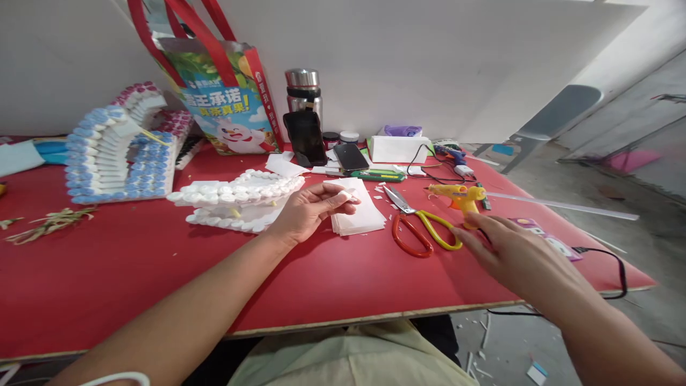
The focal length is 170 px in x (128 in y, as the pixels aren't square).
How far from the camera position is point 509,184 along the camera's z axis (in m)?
0.44

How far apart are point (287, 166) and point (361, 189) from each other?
189 mm

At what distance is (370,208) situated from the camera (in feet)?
1.08

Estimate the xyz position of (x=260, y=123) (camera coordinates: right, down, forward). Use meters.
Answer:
(-0.195, -0.215, 0.390)

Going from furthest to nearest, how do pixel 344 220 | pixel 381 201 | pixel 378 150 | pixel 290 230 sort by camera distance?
pixel 378 150, pixel 381 201, pixel 344 220, pixel 290 230

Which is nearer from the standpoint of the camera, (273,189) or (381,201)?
(273,189)

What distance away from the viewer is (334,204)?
235mm

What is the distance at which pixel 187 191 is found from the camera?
236 mm

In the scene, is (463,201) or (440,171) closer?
(463,201)

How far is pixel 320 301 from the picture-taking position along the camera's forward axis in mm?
211

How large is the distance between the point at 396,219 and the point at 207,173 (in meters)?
0.48

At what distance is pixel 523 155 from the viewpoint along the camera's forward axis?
159.3 centimetres

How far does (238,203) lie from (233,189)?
30mm

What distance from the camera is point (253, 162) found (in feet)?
1.51

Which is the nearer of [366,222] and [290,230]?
[290,230]

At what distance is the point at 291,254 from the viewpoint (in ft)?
0.87

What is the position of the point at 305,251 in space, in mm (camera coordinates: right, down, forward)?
(-61, 125, 271)

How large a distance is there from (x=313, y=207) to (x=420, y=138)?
0.42 m

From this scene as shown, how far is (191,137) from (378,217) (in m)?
0.61

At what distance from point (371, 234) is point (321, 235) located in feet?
0.30

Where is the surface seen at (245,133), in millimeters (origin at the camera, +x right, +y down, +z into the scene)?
(-237, -189, 400)

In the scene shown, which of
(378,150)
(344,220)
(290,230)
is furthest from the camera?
(378,150)

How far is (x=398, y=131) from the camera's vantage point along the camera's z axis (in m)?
0.50
